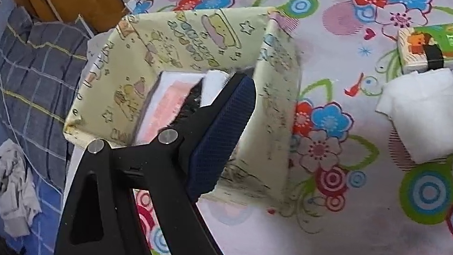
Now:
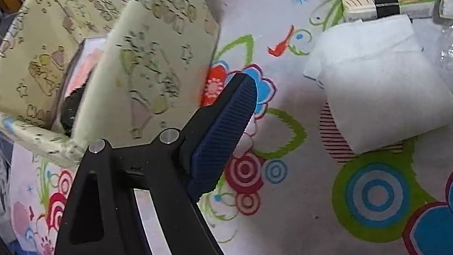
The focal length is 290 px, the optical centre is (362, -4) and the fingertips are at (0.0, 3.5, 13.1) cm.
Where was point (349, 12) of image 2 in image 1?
[408, 66]
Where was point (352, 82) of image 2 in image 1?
[413, 116]
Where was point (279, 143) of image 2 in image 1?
[358, 159]
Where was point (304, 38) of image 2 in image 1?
[372, 83]
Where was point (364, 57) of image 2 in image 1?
[421, 98]
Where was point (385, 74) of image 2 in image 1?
[435, 111]
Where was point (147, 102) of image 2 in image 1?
[273, 133]
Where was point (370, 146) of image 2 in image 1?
[425, 160]
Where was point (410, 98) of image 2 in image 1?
[451, 127]
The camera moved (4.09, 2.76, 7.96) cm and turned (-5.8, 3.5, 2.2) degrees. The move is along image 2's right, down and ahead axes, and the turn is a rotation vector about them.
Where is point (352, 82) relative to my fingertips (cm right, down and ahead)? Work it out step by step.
In image 1: (413, 116)
Lens distortion: too large to triangulate
Depth ≈ 17.2 cm
Right of the camera = (x − centre x) × depth / focal length = (352 − 362) × 17.2 / 290 = -0.6 cm
Down from the camera = (y − centre y) × depth / focal length = (82 − (-4)) × 17.2 / 290 = 5.1 cm
From the fingertips = (right, down, depth) − fingertips = (-0.6, 5.1, 17.2) − (0.0, 3.5, 13.1) = (-0.6, 1.6, 4.1) cm
Is that point where the fingertips would close? no
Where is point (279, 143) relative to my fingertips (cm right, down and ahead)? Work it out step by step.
In image 1: (358, 159)
Lens distortion: too large to triangulate
Depth ≈ 16.3 cm
Right of the camera ≈ -5.3 cm
Down from the camera ≈ 9.3 cm
From the fingertips = (right, down, depth) − fingertips = (-5.3, 9.3, 16.3) − (0.0, 3.5, 13.1) = (-5.3, 5.8, 3.2) cm
Is that point where the fingertips would close? no
